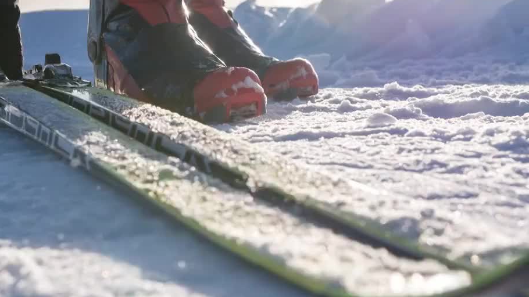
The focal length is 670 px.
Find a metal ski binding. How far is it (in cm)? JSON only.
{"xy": [57, 73], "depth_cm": 72.1}
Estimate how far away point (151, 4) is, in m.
0.722
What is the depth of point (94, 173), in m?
0.444
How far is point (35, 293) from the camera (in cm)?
31.5
